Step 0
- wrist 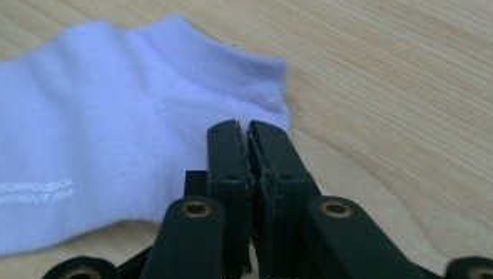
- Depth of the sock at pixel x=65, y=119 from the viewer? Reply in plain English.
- 111 millimetres.
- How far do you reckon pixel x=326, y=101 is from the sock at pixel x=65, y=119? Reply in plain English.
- ~91 millimetres
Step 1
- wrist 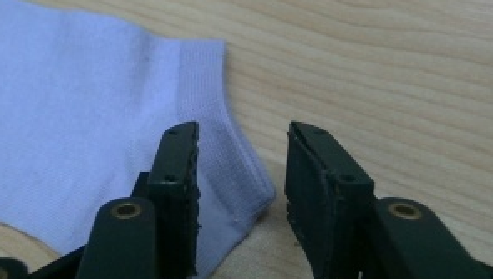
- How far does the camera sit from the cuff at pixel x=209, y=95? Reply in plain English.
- I'd say 122 millimetres.
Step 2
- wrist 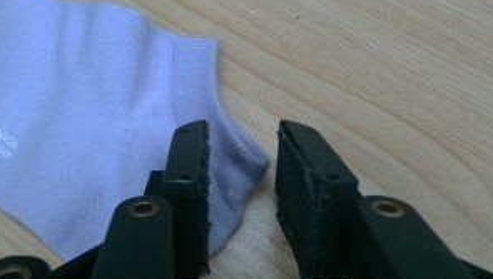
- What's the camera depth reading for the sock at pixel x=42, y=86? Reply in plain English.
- Approximately 125 millimetres.
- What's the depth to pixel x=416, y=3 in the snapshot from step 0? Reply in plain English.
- I'd estimate 157 millimetres.
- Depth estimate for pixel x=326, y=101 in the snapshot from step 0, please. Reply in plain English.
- Close to 137 millimetres.
